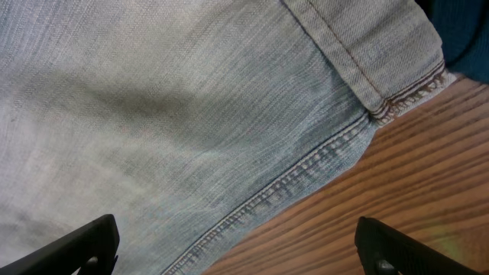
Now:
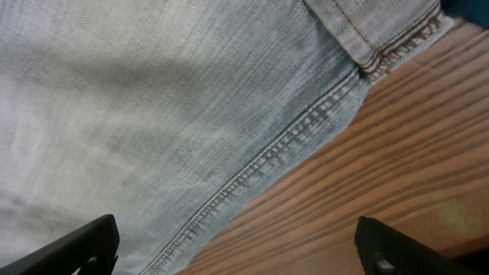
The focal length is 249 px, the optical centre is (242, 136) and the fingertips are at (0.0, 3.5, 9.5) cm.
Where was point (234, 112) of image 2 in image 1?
[248, 145]
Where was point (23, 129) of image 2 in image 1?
[40, 149]
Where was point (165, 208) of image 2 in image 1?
[170, 230]
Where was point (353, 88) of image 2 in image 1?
[362, 130]
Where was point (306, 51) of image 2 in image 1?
[320, 94]
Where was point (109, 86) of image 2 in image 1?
[132, 115]
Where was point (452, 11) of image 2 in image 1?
[455, 70]
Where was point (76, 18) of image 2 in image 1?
[107, 52]
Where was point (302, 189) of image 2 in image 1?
[305, 219]
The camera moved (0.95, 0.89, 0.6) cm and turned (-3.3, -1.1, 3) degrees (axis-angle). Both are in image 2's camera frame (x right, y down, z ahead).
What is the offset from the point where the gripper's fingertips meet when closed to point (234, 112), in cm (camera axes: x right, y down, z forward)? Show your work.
Match in image 1: (248, 145)
Lens distortion: small
Without the rotation = (248, 145) rotated by (3.3, 1.1, -3) degrees = (253, 130)
Shift in x = 253 − 234 = 19 px
Pixels from centre = 253 − 242 = 11 px
Depth = (focal length × move right − pixels from centre × move ahead) ÷ shift = (249 × 0.95 − 11 × 0.6) ÷ 19 = (236.55 − 6.6) ÷ 19 = 229.95 ÷ 19 = 12.1 cm
Right of the camera = (x − centre x) × depth ÷ focal length = (234 − 242) × 12.1 ÷ 249 = -0.4 cm
Down from the camera = (y − centre y) × depth ÷ focal length = (112 − 136) × 12.1 ÷ 249 = -1.2 cm
Offset = (right, down, depth) − fingertips = (-0.4, -1.2, 12.1) − (0.0, 3.5, 9.5) = (-0.4, -4.7, 2.6) cm
Between the fingers? no
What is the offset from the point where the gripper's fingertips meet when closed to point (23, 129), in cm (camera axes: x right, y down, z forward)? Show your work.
Match in image 1: (40, 149)
Lens distortion: small
Without the rotation = (40, 149) rotated by (3.3, 1.1, -3) degrees = (49, 145)
Shift in x = 49 − 23 = 26 px
Pixels from centre = 49 − 242 = -193 px
Depth = (focal length × move right − pixels from centre × move ahead) ÷ shift = (249 × 0.95 − (-193) × 0.6) ÷ 26 = (236.55 − (-115.8)) ÷ 26 = 352.35 ÷ 26 = 13.6 cm
Right of the camera = (x − centre x) × depth ÷ focal length = (23 − 242) × 13.6 ÷ 249 = -12.0 cm
Down from the camera = (y − centre y) × depth ÷ focal length = (129 − 136) × 13.6 ÷ 249 = -0.4 cm
Offset = (right, down, depth) − fingertips = (-12.0, -0.4, 13.6) − (0.0, 3.5, 9.5) = (-12.0, -3.9, 4.1) cm
Between the fingers? no
